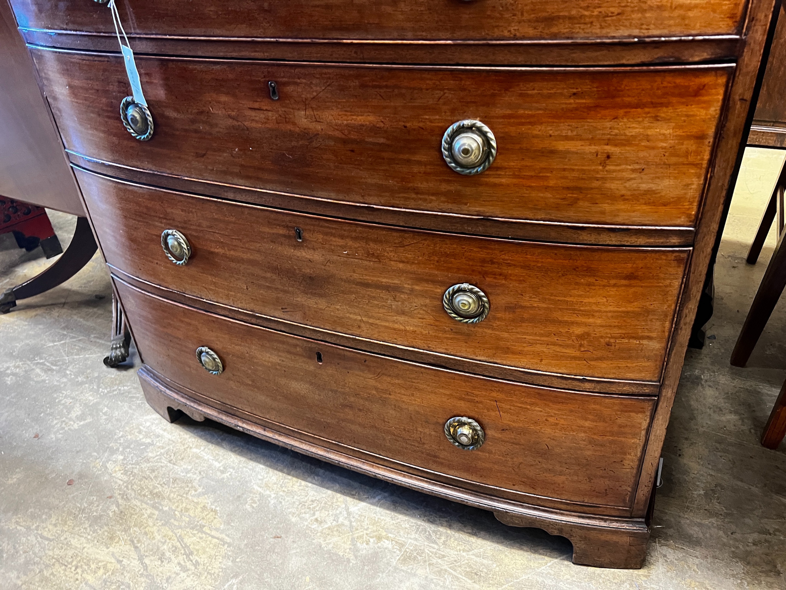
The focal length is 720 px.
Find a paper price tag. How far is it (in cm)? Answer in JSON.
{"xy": [133, 75], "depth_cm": 100.7}
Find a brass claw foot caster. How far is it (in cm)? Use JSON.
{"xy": [118, 336], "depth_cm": 166.7}
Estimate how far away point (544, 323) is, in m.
0.945
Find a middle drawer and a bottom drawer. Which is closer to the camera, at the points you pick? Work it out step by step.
Middle drawer: pixel (402, 278), depth ≈ 98.8 cm
Bottom drawer: pixel (405, 407), depth ≈ 111.5 cm
Comparison: 98.8 < 111.5
Closer to the camera: middle drawer
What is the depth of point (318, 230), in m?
1.009
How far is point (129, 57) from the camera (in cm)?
99.7
